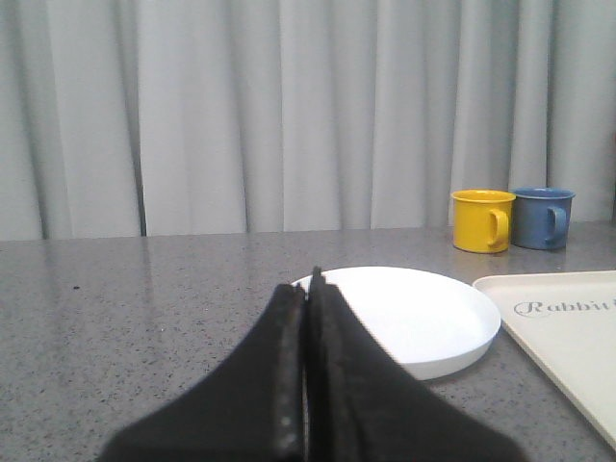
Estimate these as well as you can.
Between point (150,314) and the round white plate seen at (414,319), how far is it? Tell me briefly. 23.9 cm
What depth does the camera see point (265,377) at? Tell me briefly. 7.4 cm.
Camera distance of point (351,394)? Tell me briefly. Close to 7.0 cm.
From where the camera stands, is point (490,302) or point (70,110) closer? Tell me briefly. point (490,302)
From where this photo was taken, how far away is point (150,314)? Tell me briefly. About 43.9 cm.
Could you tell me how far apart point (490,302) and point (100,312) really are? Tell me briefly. It's about 35.0 cm.
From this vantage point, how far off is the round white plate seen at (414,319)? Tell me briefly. It's about 40.8 cm away.
